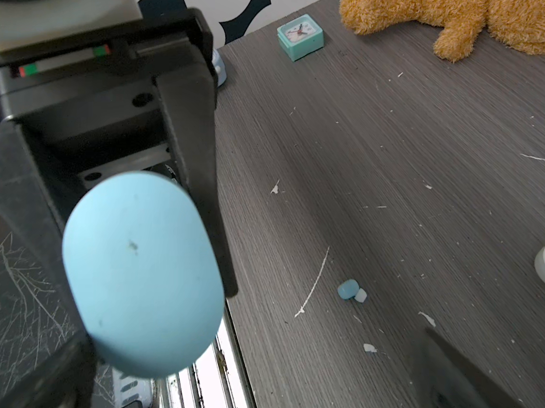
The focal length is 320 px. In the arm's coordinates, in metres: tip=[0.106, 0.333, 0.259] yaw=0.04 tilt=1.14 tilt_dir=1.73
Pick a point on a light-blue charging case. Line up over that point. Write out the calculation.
Light-blue charging case: pixel (144, 279)
Spot straight below the gripper: (323, 398)
Offset right in the image: about -0.026 m
Offset up in the image: about 0.013 m
Image right, in the arm's axes = (cos(yaw), sin(yaw)) = (cos(0.04), sin(0.04)) = (0.999, 0.040)
Image up, in the arm's axes = (-sin(yaw), cos(yaw)) = (-0.040, 0.999)
Move = offset right * image right + offset up * image up = -0.026 * (0.999, 0.040) + 0.013 * (-0.040, 0.999) = (-0.026, 0.012) m
Target = tip + move = (0.106, 0.333) + (-0.026, 0.012) = (0.080, 0.345) m
Distance to move = sqrt((-0.026)^2 + 0.012^2) = 0.029 m
Lined up before the move (within 0.02 m)? 0.029 >= 0.02, so no
